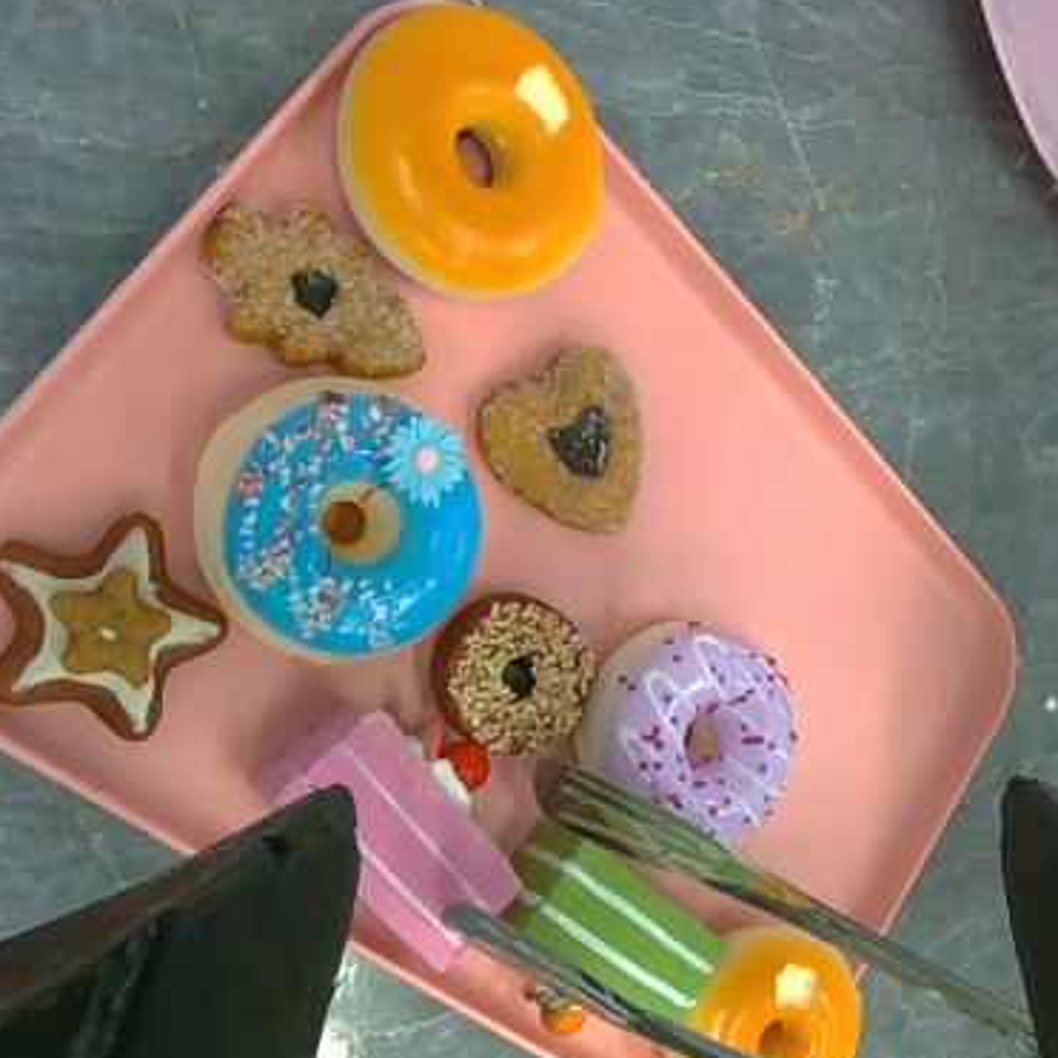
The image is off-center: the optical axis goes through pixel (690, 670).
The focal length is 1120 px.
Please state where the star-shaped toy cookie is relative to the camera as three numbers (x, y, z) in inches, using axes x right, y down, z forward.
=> (-5.1, -0.4, 9.8)
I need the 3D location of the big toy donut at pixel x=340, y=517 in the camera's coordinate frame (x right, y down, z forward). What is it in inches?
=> (-3.5, -1.5, 11.1)
